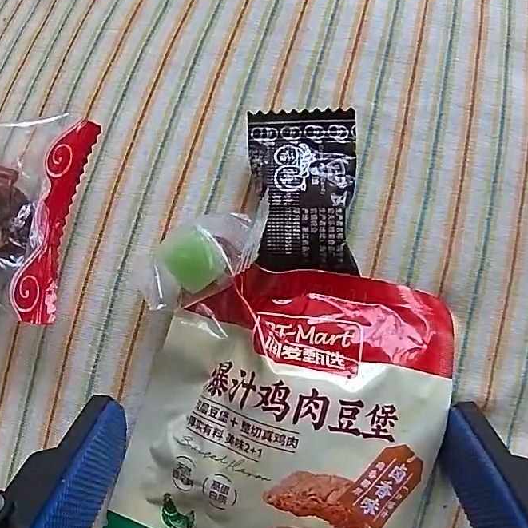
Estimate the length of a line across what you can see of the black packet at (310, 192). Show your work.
Actual size ~ 2.3 cm
Edges: (260, 194), (354, 191)
Size in the image = sqrt((354 - 260)**2 + (194 - 191)**2) = 94 px
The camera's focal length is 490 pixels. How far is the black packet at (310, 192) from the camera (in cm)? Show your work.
Depth = focal length * actual size / size in the image = 490 * 2.3 / 94 = 12.0 cm
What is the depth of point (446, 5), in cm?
13.6
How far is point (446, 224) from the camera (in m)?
0.12
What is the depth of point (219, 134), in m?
0.13
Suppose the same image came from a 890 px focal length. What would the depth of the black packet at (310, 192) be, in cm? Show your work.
Depth = focal length * actual size / size in the image = 890 * 2.3 / 94 = 21.8 cm
